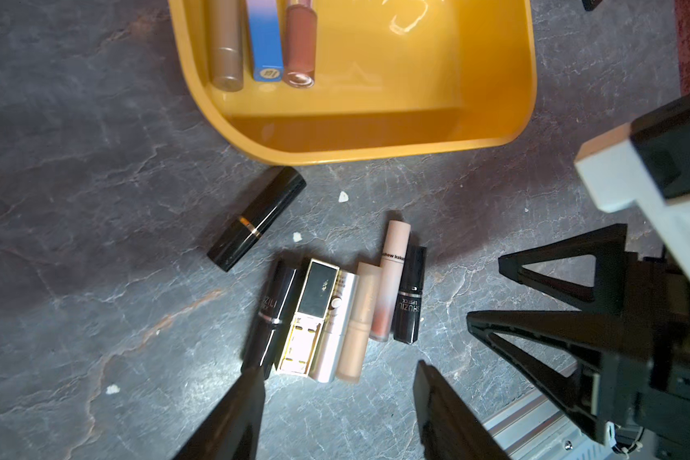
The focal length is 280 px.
- If the gripper wants to steer clear of the pink gloss tube, which way should it move laterally?
- left
- Which direction, right or left, takes the gripper farther from the lone black lipstick?
- right
